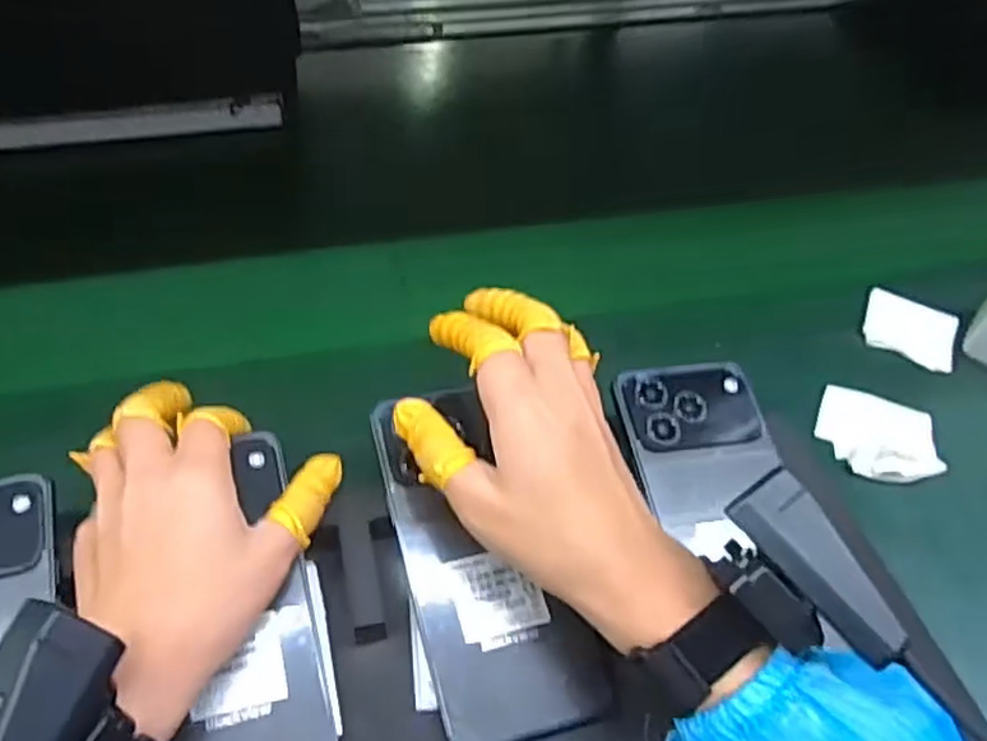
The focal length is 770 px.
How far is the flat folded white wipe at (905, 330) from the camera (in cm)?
51.1
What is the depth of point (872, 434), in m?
0.439
